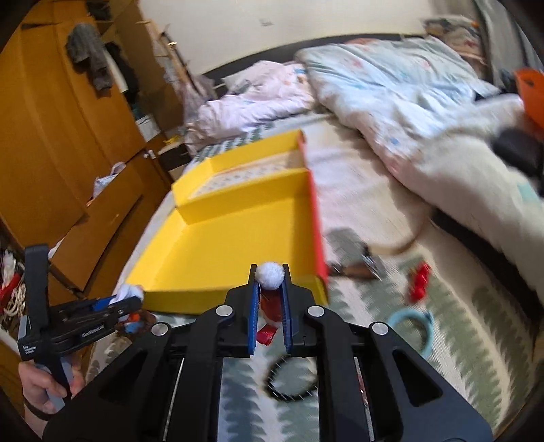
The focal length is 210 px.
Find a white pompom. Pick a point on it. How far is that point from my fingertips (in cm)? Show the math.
Where the fingertips would meet: at (270, 276), depth ≈ 12.9 cm
White pompom: at (269, 275), depth ≈ 10.0 cm
Ahead = object depth - fingertip depth = 10.0 - 12.9 = -2.9 cm
Right of the fingertips ≈ -0.1 cm
Down from the fingertips ≈ -0.9 cm
Total distance = sqrt(ahead^2 + right^2 + down^2) = sqrt((-2.9)^2 + (-0.1)^2 + (-0.9)^2) = 3.0 cm
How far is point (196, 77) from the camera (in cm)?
119.3
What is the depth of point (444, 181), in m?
0.216
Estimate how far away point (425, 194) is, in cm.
26.7
